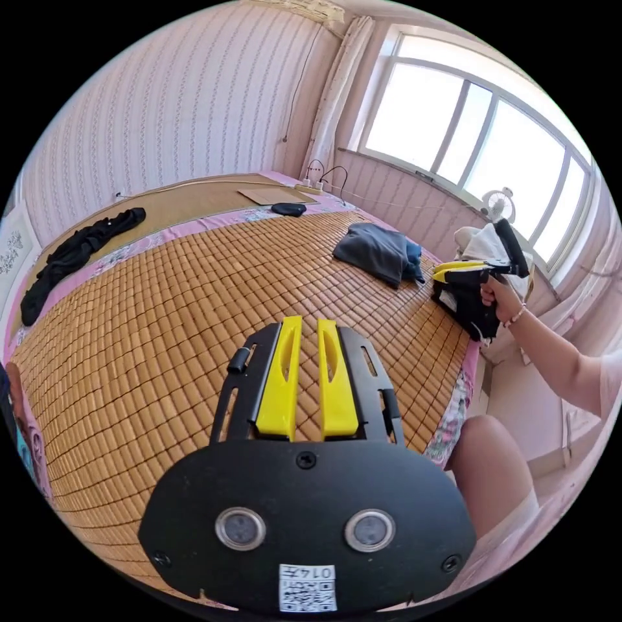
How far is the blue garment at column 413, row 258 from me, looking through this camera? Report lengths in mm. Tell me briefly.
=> 614 millimetres or so.
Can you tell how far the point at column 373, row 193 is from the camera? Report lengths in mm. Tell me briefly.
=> About 1475 millimetres from the camera.
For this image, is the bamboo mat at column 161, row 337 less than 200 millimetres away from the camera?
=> No.
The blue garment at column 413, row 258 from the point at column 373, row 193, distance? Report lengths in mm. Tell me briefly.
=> Just about 1321 millimetres.
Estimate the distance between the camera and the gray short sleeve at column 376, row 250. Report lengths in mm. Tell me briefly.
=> Roughly 597 millimetres.
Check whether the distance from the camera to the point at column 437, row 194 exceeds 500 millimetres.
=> Yes.
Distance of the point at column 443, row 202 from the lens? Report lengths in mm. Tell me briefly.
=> About 1088 millimetres from the camera.
